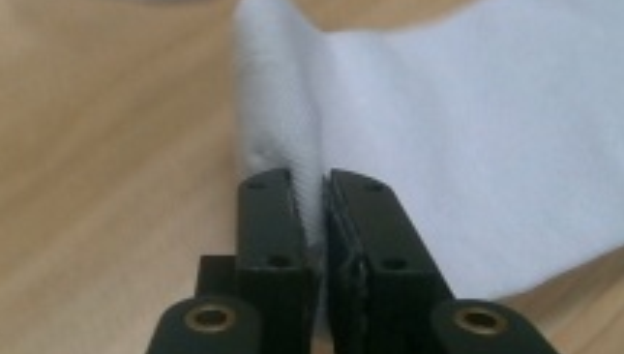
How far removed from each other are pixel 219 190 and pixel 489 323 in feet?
0.314

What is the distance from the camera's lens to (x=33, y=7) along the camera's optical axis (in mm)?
188

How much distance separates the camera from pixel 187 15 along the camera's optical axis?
19.1 centimetres

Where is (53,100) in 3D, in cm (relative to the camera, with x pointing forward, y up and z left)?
(17.1, 2.1, 7.1)

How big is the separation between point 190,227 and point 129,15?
0.242 ft

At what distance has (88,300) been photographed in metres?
0.141

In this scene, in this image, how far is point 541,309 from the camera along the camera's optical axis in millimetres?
148

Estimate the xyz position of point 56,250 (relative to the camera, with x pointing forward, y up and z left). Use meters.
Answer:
(0.147, -0.018, 0.062)

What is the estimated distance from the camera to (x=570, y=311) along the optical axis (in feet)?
0.493

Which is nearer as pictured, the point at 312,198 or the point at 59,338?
the point at 312,198

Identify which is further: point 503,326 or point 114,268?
point 114,268

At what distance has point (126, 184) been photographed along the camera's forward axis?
15.8 centimetres

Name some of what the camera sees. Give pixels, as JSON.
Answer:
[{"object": "sock", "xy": [593, 123]}]

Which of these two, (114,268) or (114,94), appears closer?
(114,268)

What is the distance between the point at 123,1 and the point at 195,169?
6.5 cm

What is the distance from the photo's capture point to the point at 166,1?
19.3 centimetres

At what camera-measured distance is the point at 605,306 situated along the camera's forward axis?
153 millimetres

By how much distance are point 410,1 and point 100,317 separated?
132 millimetres
